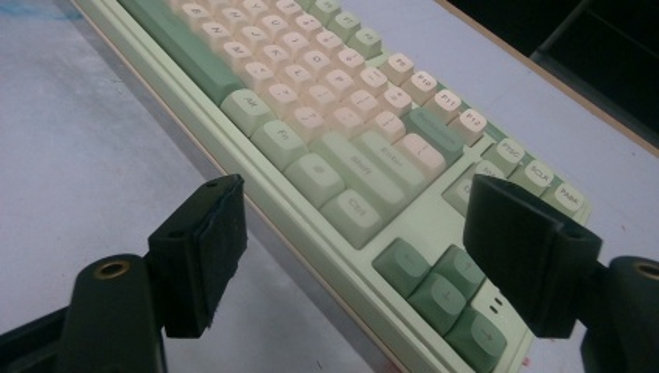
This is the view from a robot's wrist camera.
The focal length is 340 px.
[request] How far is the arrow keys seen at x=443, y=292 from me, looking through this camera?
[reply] 12.7 cm
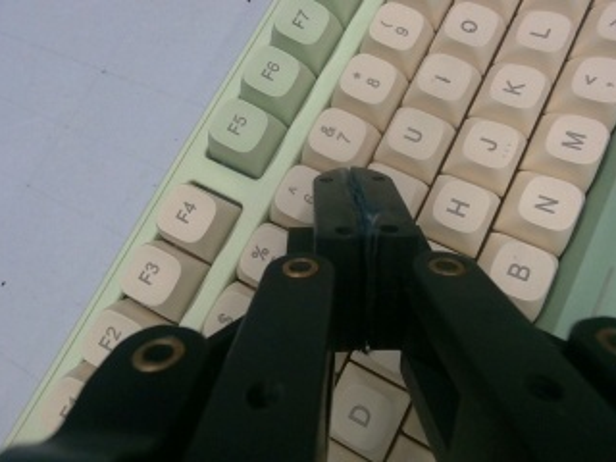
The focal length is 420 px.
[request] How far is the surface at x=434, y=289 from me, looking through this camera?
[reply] 7.0 cm
